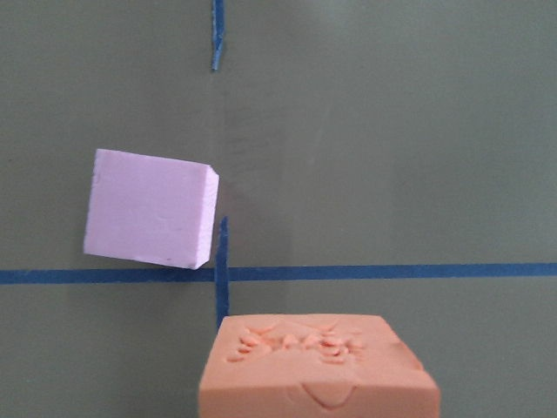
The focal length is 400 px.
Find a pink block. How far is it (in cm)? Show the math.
Location: (151, 204)
Endpoints: (144, 261), (159, 157)
Span in the image = sqrt((159 - 144)**2 + (261 - 157)**2) = 105 px
Real span ~ 5.8 cm
Depth = focal length * real span / span in the image = 400 * 5.8 / 105 = 22.1 cm
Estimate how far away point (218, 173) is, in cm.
28.6
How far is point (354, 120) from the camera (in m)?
0.29
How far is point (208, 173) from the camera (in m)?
0.23
